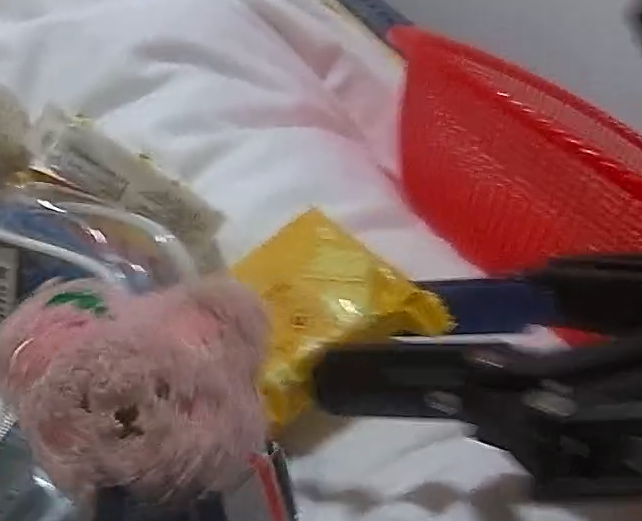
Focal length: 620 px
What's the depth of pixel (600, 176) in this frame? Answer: 25.4 cm
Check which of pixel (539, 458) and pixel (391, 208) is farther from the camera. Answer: pixel (391, 208)
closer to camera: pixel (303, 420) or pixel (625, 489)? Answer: pixel (625, 489)
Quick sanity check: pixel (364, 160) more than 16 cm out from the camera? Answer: yes
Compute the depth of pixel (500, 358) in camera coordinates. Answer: 12.9 cm
